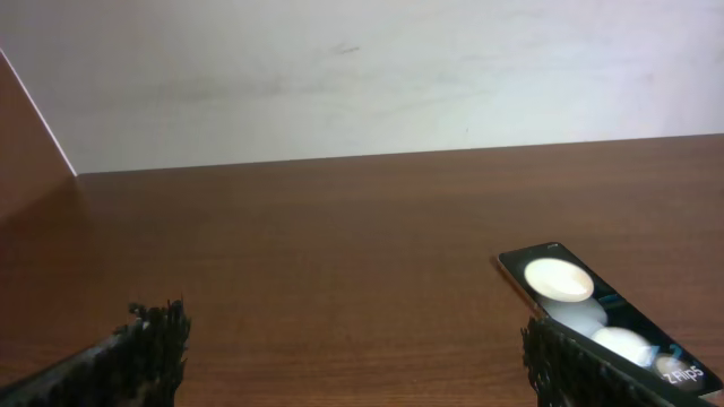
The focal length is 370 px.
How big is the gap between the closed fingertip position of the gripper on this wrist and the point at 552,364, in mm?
47

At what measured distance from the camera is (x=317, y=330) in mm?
310

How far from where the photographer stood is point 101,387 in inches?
2.61

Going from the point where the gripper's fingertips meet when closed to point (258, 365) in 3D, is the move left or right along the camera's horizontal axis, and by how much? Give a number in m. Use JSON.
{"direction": "left", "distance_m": 0.080}

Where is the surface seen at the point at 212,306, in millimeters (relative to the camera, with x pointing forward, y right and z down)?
(345, -142, 97)

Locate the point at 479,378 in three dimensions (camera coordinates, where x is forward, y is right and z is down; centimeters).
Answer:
(26.0, 8.3, 12.4)

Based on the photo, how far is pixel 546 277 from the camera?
0.330 metres

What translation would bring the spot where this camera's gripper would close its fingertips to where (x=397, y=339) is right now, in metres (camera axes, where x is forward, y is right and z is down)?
(0.200, 0.029, 0.075)

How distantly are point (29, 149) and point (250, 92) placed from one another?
373 millimetres

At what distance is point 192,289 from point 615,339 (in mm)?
373

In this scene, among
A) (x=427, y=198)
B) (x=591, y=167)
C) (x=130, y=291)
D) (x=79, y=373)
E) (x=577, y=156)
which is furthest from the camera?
(x=577, y=156)

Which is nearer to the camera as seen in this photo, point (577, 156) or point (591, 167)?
point (591, 167)

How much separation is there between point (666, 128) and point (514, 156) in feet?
0.838

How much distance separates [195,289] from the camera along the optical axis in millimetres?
368

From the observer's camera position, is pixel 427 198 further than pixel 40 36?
No

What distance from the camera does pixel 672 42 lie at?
51.8 cm

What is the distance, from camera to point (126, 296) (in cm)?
36.6

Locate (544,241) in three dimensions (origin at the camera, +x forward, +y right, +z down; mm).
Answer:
(386, 192, 39)

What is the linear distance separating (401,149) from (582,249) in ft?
1.064

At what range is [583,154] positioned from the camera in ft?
1.828

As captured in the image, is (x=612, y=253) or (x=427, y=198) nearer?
(x=612, y=253)

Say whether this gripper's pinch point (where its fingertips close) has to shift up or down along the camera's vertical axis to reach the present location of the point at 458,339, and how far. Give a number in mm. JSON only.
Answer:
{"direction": "down", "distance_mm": 74}

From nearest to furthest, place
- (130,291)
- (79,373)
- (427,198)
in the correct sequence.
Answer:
(79,373)
(130,291)
(427,198)

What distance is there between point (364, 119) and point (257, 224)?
0.816 ft

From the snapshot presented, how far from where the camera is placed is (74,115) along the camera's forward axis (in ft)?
1.998

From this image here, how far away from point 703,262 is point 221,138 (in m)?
0.645

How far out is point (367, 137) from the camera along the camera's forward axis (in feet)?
1.999
